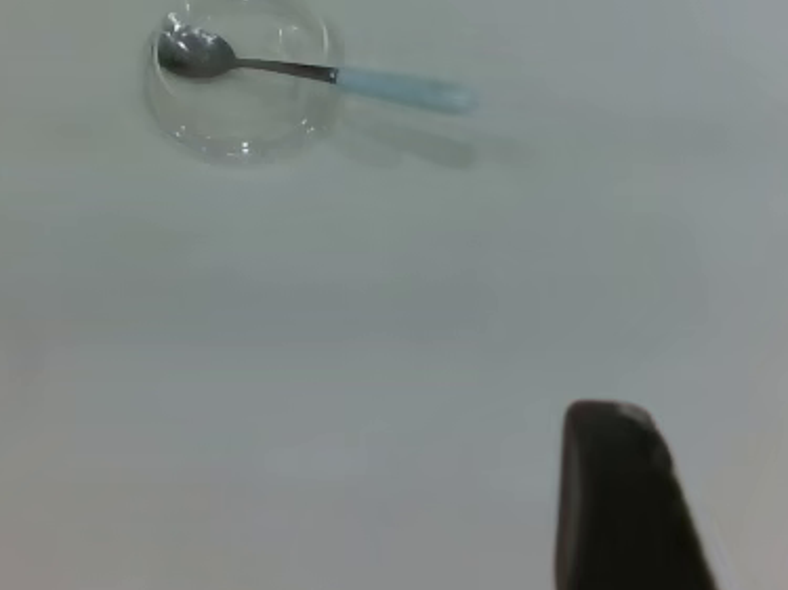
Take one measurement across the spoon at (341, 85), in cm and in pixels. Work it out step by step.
Real size ≈ 13.1 cm
Edges: (159, 41), (455, 113)
Size in the image = √((455 − 159)² + (113 − 41)²) = 305 px
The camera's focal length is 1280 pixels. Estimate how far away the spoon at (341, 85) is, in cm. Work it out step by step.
Depth = focal length × real size / size in the image = 1280 × 13.1 / 305 = 55.0 cm
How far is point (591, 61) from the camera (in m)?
0.552
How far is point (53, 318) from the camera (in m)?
0.494
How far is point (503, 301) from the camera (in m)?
0.498
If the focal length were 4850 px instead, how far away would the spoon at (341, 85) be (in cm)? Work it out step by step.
Depth = focal length × real size / size in the image = 4850 × 13.1 / 305 = 208.3 cm
